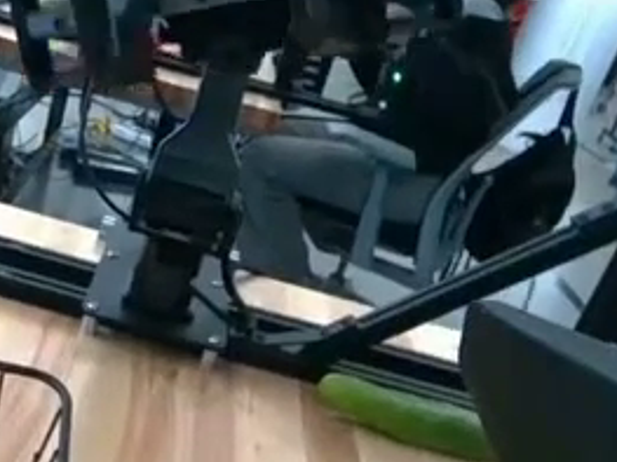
the spot at pixel (554, 238) range from camera (mm): 662
measured depth of the spot at pixel (287, 320) (mm): 718
the spot at pixel (590, 432) z-depth (mm): 91
depth to the spot at pixel (106, 275) (mm): 680
the spot at pixel (113, 22)-the spot at pixel (540, 376) closer to camera: spot at pixel (540, 376)
the spot at pixel (113, 22) ↔ the spot at pixel (540, 376) distance (mm): 229
